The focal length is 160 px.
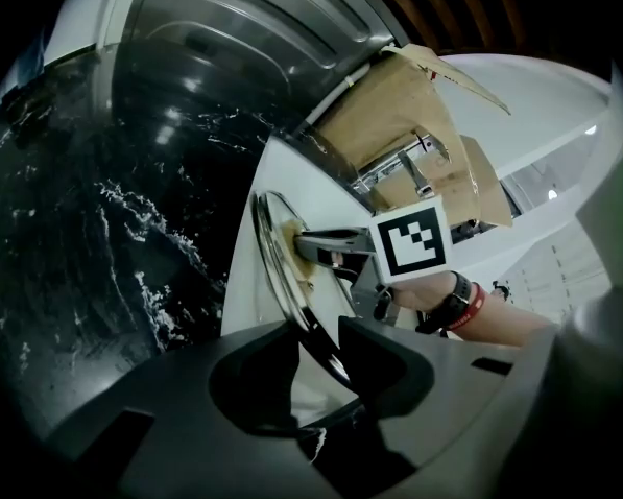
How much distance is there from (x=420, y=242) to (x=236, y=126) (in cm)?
19.8

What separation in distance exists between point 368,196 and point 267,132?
25.0cm

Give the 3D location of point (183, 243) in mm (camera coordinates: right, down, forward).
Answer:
(-64, -2, 67)

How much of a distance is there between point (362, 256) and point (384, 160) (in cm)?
24.9

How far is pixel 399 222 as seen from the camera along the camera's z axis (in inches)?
4.76

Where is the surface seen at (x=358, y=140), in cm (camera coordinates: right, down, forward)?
(10.3, -24.0, 29.5)

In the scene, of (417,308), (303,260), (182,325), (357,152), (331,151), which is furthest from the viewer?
(357,152)

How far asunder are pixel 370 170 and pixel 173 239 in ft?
1.121

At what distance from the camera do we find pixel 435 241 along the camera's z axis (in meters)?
0.110

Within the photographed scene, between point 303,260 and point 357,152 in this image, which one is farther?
point 357,152

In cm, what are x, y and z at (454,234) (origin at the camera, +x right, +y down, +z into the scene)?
(147.1, -14.6, 127.7)

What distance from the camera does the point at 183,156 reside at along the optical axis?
7.7cm

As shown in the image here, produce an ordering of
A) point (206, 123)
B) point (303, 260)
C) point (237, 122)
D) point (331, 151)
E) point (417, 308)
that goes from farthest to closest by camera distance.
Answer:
1. point (331, 151)
2. point (303, 260)
3. point (417, 308)
4. point (237, 122)
5. point (206, 123)

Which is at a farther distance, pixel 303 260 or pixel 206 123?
pixel 303 260

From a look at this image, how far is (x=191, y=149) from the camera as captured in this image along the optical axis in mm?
82

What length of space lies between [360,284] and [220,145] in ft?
0.586

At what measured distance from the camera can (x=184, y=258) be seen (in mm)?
65

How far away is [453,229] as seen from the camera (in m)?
1.275

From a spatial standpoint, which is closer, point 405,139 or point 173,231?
point 173,231

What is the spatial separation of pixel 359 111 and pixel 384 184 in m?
0.196

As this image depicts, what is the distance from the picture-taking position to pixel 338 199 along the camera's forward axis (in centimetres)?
30.5

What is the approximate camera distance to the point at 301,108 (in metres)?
0.321

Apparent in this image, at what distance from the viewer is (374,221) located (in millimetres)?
131
